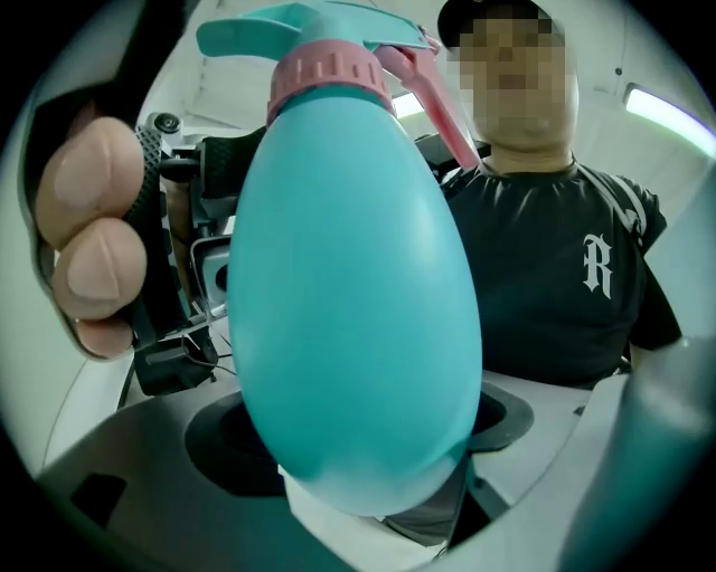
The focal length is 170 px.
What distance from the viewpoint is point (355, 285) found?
62 millimetres

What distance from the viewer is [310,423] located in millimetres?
63

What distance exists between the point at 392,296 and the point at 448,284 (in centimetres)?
2.8

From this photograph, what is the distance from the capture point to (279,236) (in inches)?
2.50

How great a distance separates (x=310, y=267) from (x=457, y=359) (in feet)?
0.24

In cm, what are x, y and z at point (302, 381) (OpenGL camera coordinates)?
(-2.4, -3.9, -6.2)

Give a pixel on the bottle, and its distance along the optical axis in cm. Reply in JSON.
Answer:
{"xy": [352, 302], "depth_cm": 6.2}

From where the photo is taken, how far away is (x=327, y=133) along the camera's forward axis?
0.07 metres

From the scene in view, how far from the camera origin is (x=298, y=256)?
2.45 inches

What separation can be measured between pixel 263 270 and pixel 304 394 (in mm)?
55

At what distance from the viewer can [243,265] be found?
0.226 ft

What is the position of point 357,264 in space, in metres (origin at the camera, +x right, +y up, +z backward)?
(-0.002, 0.008, -0.063)

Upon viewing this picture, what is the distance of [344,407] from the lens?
0.198 feet

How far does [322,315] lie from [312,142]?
8.2 centimetres

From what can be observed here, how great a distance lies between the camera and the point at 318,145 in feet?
0.22
